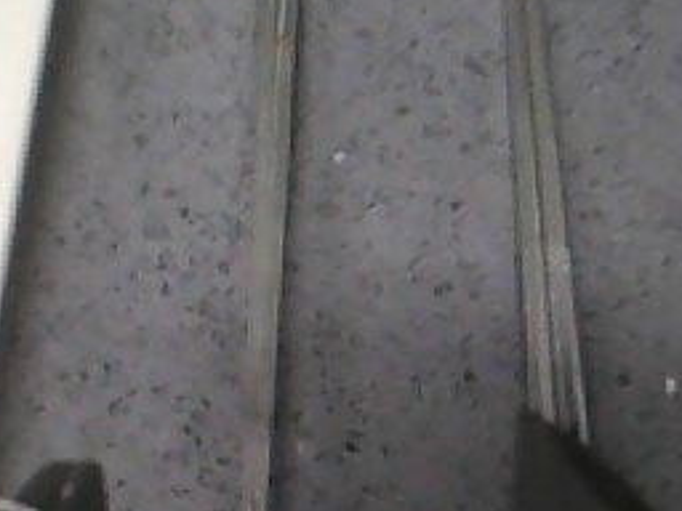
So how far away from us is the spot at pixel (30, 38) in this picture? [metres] 0.271
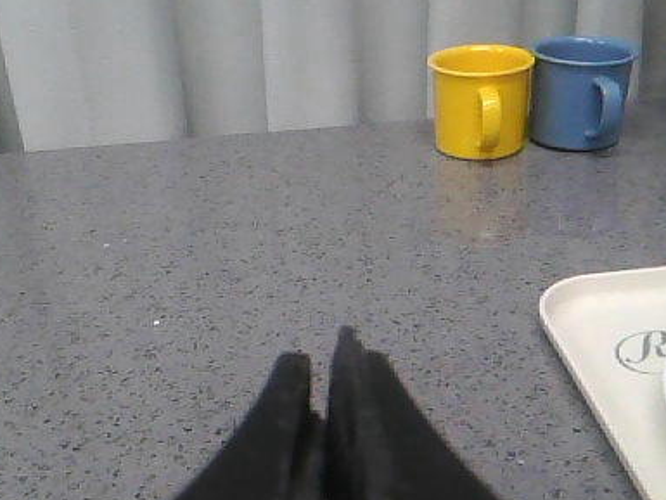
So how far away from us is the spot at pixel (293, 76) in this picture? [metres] 0.696
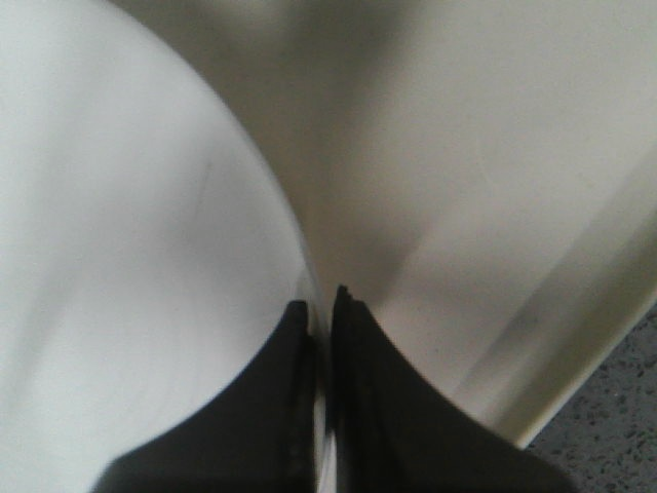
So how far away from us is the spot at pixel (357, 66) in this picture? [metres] 0.126
